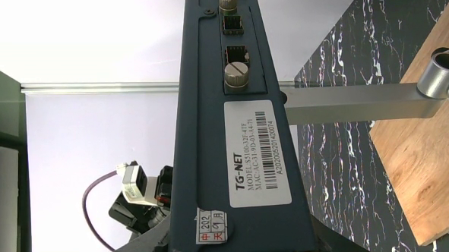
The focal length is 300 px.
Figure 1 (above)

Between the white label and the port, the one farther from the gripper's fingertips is the port.
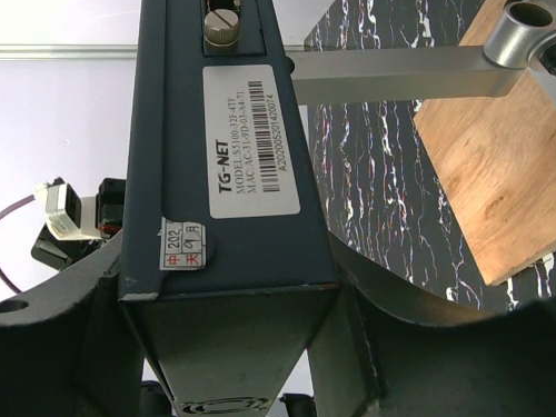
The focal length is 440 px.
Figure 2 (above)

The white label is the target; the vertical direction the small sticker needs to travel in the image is up.
